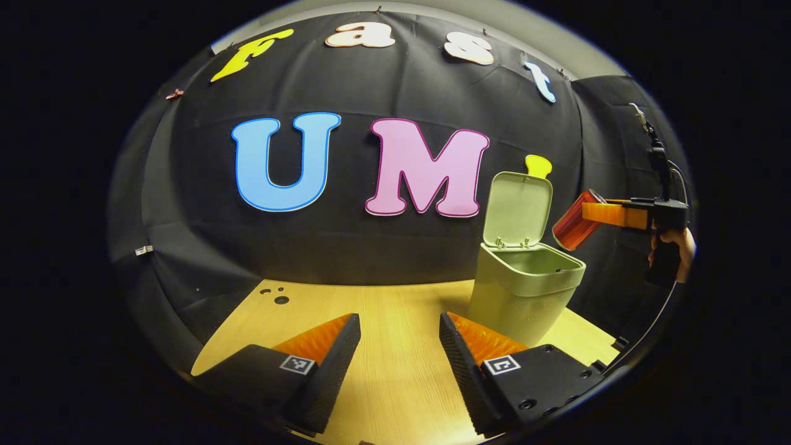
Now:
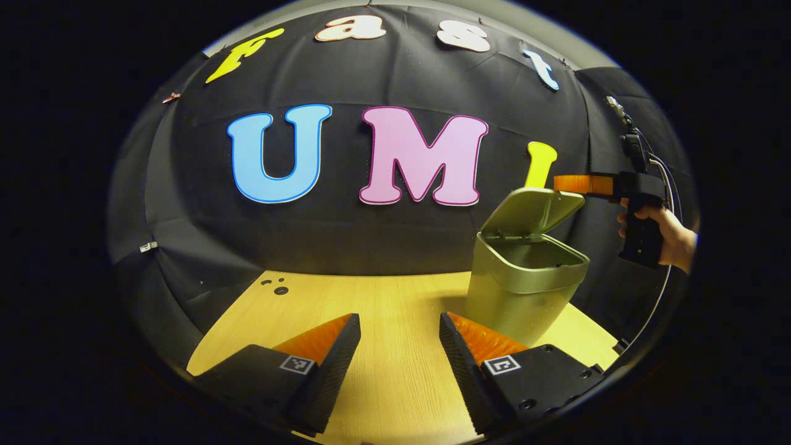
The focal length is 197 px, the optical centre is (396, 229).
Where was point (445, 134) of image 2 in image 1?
[450, 148]
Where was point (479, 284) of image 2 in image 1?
[483, 291]
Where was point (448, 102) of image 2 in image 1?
[452, 115]
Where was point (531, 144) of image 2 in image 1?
[528, 157]
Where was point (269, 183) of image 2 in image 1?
[274, 191]
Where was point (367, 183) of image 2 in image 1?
[373, 194]
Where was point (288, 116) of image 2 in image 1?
[296, 123]
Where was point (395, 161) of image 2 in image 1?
[402, 172]
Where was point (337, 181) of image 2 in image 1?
[343, 191]
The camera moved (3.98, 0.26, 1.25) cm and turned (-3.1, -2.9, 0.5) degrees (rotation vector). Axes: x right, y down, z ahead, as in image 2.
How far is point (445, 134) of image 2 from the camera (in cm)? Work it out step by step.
Same point in image 1: (450, 148)
Lens distortion: too large to triangulate
Depth ≈ 46.6 cm
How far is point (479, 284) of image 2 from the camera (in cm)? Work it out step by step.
Same point in image 1: (483, 291)
Lens distortion: too large to triangulate
Depth ≈ 36.3 cm
